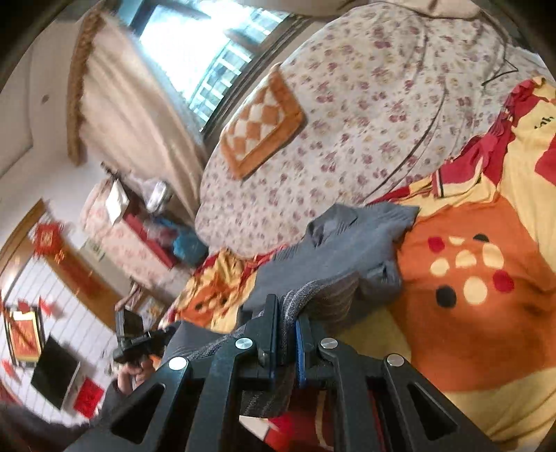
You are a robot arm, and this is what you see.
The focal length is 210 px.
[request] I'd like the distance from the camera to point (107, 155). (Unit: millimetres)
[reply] 1293
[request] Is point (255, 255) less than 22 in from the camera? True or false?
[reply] false
